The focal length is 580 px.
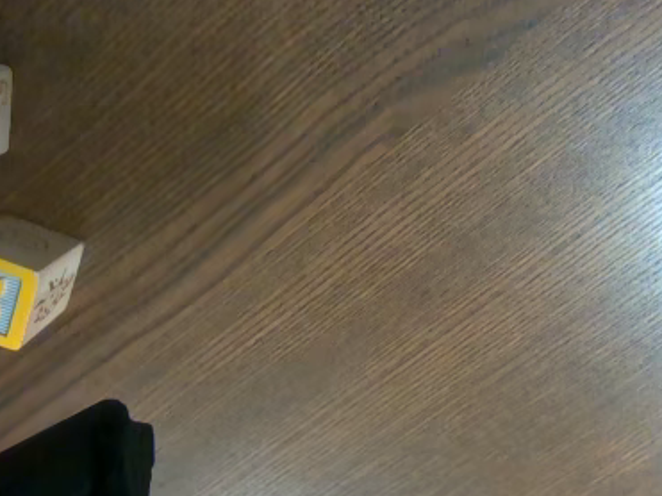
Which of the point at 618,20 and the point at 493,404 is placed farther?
the point at 493,404

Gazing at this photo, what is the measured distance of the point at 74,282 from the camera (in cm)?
23.1

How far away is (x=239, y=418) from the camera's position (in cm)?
24.8

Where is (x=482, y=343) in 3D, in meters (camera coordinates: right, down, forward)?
(0.062, 0.039, 0.230)

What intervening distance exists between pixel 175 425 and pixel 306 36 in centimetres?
16.3

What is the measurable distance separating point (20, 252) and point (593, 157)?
0.199 m

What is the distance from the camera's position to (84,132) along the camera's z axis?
0.212m

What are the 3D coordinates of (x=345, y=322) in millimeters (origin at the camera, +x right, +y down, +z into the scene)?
(6, 29, 230)

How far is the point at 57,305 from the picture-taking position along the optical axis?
8.81 inches

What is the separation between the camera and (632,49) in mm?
187

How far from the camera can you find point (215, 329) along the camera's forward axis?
235 mm

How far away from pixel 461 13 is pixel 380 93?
0.126 feet

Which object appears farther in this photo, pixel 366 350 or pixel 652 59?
pixel 366 350

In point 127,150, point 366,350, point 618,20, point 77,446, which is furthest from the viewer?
point 366,350

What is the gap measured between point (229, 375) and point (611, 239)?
160 mm

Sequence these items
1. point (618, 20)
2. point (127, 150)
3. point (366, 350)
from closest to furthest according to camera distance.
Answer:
point (618, 20) → point (127, 150) → point (366, 350)

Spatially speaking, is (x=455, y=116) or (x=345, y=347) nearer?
(x=455, y=116)

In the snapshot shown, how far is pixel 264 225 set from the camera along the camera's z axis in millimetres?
219

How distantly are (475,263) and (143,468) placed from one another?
14.8cm

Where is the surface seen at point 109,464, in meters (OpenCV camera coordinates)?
(-0.031, 0.031, 0.090)

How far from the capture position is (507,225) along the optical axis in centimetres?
21.2

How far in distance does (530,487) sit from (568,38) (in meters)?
0.192

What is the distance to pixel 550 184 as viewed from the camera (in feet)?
0.674
